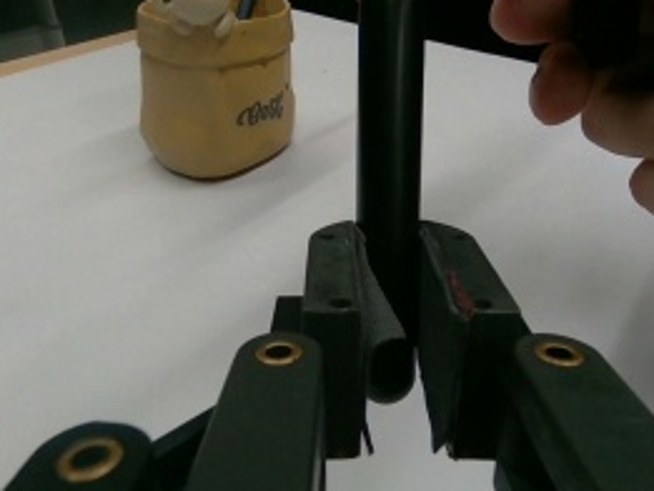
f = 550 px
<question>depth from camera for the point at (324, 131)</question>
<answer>33.7 centimetres</answer>
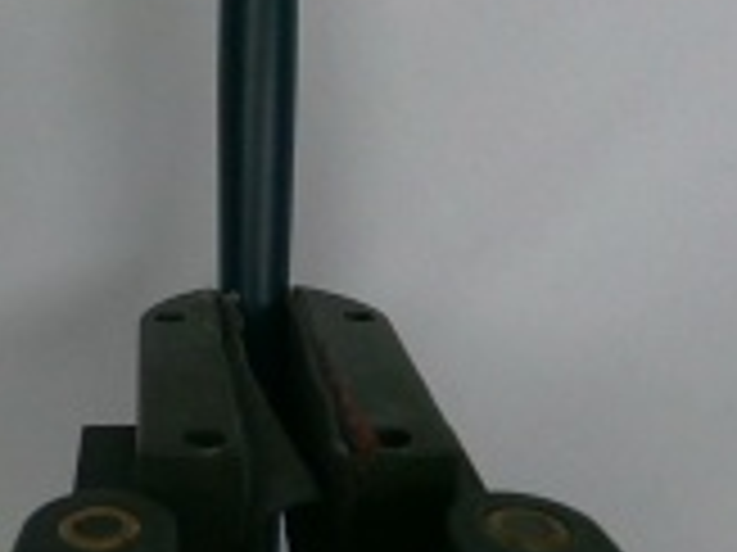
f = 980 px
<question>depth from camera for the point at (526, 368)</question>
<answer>13.1 centimetres</answer>
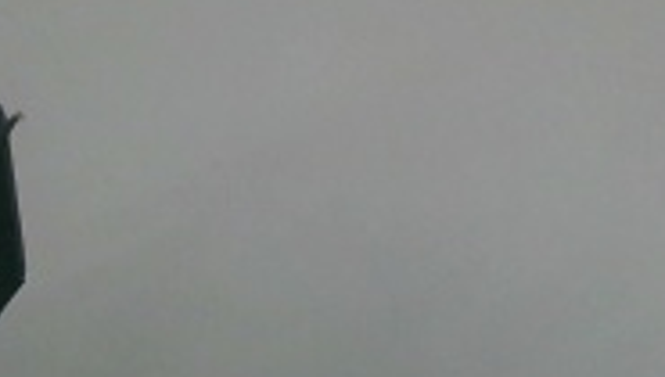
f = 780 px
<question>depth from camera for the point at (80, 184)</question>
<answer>18.3 centimetres</answer>
